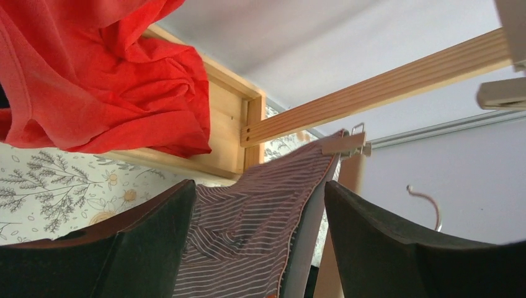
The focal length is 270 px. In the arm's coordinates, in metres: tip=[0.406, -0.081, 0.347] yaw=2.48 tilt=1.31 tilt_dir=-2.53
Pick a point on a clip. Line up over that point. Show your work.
Clip: at (345, 144)
Spot straight below the gripper: (80, 214)
Gap right in the picture: about 0.169 m
Gap up in the picture: about 0.074 m
Picture right, in the arm's axes = (cos(yaw), sin(yaw)) = (cos(2.48), sin(2.48)) = (-0.789, 0.614)
Picture up, in the arm's axes = (-sin(yaw), cos(yaw)) = (-0.614, -0.789)
Move = gap right * picture right + gap up * picture up = 0.169 * (-0.789, 0.614) + 0.074 * (-0.614, -0.789) = (-0.179, 0.045) m
Goal = tip + move = (0.406, -0.081) + (-0.179, 0.045) = (0.227, -0.036) m
Length of the move = sqrt((-0.179)^2 + 0.045^2) = 0.185 m
Lined up to begin with (within 0.02 m)? 0.185 >= 0.02, so no
